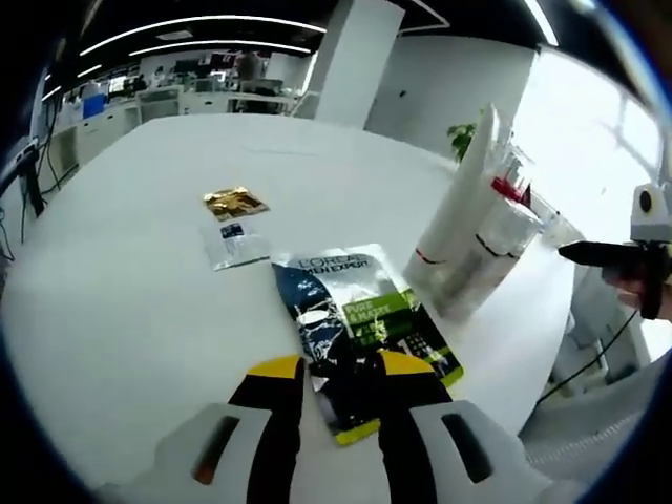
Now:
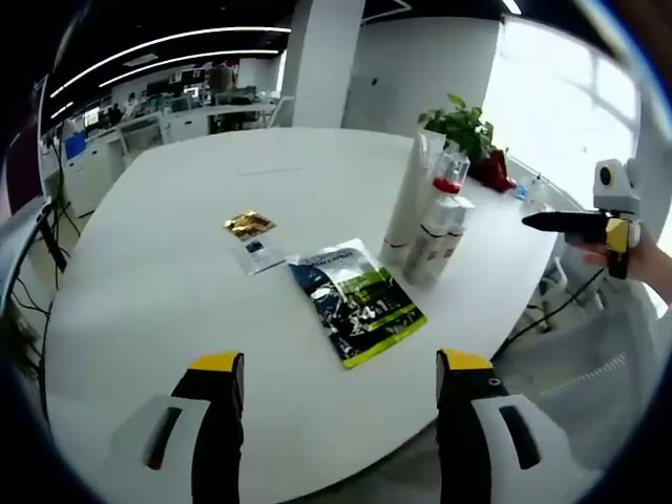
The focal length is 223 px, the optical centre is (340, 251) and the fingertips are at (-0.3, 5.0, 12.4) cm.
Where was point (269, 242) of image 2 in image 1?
[253, 229]
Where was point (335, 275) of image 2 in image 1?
[339, 291]
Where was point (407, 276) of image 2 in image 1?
[440, 306]
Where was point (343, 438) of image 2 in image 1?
out of view
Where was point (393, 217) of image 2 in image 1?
[436, 221]
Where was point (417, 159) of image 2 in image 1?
[482, 148]
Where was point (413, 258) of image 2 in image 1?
[456, 282]
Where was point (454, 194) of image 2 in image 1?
[516, 203]
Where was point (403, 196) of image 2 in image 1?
[455, 195]
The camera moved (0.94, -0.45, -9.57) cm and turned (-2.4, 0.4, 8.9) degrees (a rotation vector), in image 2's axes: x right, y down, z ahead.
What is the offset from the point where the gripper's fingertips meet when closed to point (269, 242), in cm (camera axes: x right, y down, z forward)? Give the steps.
Same point in image 1: (253, 229)
Lens distortion: small
With the camera's turn undone = (253, 229) rotated by (2.4, -0.4, -8.9) degrees = (248, 233)
Shift in x = 248 - 269 = -21 px
Pixels from centre = 248 - 340 = -92 px
Depth = (focal length × move right - pixels from centre × move ahead) / shift = (223 × 0.94 - (-92) × (-9.57)) / (-21) = (209.62 - 880.44) / (-21) = -670.82 / (-21) = 31.9 cm
Right of the camera ≈ -10.6 cm
Down from the camera ≈ -1.4 cm
From the fingertips = (right, down, depth) - fingertips = (-10.6, -1.4, 31.9) - (-0.3, 5.0, 12.4) = (-10.3, -6.4, 19.5) cm
Would the fingertips close on that exact spot? no
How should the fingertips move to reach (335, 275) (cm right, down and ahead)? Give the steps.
Same point in image 1: (339, 291)
Lens distortion: small
With the camera's turn undone = (339, 291) rotated by (2.4, -0.4, -8.9) degrees = (343, 281)
Shift in x = 343 - 335 = 8 px, too small to triangulate
Depth by eye ≈ 27.7 cm
Right of the camera = (x - centre x) × depth / focal length = (335 - 340) × 27.7 / 223 = -0.6 cm
Down from the camera = (y - centre y) × depth / focal length = (275 - 251) × 27.7 / 223 = 3.0 cm
From the fingertips = (right, down, depth) - fingertips = (-0.6, 3.0, 27.7) - (-0.3, 5.0, 12.4) = (-0.3, -2.0, 15.3) cm
Would the fingertips close on that exact spot? no
